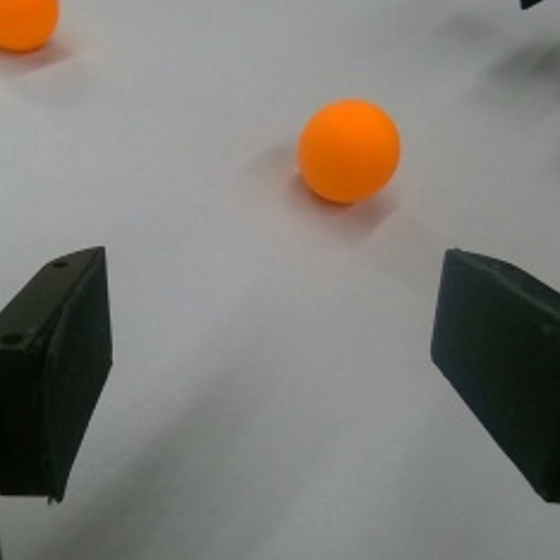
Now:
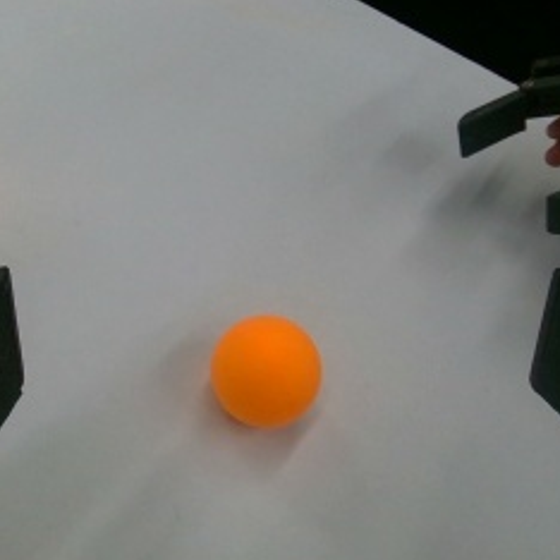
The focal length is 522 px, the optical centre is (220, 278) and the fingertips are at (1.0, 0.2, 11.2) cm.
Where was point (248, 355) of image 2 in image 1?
[333, 133]
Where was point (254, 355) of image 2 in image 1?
[341, 127]
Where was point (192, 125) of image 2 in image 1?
[262, 6]
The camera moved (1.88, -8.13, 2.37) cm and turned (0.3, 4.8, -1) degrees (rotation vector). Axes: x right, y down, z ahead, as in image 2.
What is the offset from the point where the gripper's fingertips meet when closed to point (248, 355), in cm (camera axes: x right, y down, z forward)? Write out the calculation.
Match in image 1: (333, 133)
Lens distortion: small
Corrected for the turn = (333, 133) rotated by (-0.3, -4.8, 1) degrees = (290, 140)
Parallax in y = 140 - 355 = -215 px
Pixels from centre = 140 - 278 = -138 px
Depth = (focal length * move down - pixels from centre * move ahead) / parallax = (522 * (-8.13) - (-138) * 2.37) / (-215) = (-4243.86 - (-327.06)) / (-215) = -3916.8 / (-215) = 18.2 cm
Right of the camera = (x - centre x) * depth / focal length = (248 - 220) * 18.2 / 522 = 1.0 cm
Down from the camera = (y - centre y) * depth / focal length = (355 - 278) * 18.2 / 522 = 2.7 cm
Offset = (right, down, depth) - fingertips = (1.0, 2.7, 18.2) - (1.0, 0.2, 11.2) = (0.0, 2.5, 7.0) cm
If I closed now, would that point be between the fingertips? no
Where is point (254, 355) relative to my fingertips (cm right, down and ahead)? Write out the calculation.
Match in image 1: (341, 127)
Lens distortion: small
Corrected for the turn = (341, 127) rotated by (-0.3, -4.8, 1) degrees = (298, 134)
Parallax in y = 134 - 355 = -221 px
Pixels from centre = 134 - 278 = -144 px
Depth = (focal length * move down - pixels from centre * move ahead) / parallax = (522 * (-8.13) - (-144) * 2.37) / (-221) = (-4243.86 - (-341.28)) / (-221) = -3902.58 / (-221) = 17.7 cm
Right of the camera = (x - centre x) * depth / focal length = (254 - 220) * 17.7 / 522 = 1.2 cm
Down from the camera = (y - centre y) * depth / focal length = (355 - 278) * 17.7 / 522 = 2.6 cm
Offset = (right, down, depth) - fingertips = (1.2, 2.6, 17.7) - (1.0, 0.2, 11.2) = (0.2, 2.4, 6.5) cm
If I closed now, would that point be between the fingertips? no
